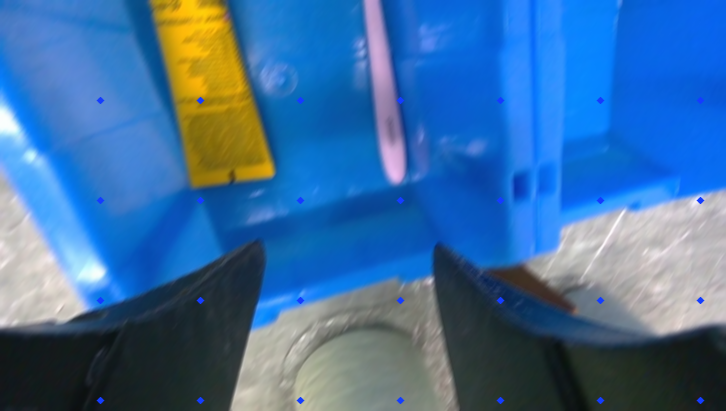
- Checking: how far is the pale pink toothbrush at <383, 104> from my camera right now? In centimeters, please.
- about 21 cm
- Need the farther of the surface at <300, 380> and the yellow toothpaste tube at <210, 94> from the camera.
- the surface at <300, 380>
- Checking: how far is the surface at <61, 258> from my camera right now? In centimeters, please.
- about 10 cm
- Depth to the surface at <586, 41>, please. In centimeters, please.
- about 23 cm
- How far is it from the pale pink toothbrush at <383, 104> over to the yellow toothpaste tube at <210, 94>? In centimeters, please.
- about 9 cm
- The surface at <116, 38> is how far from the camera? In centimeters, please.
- about 15 cm
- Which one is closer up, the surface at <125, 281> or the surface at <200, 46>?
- the surface at <125, 281>
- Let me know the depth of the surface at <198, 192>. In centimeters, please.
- about 21 cm
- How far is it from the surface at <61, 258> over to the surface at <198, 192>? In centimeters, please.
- about 11 cm
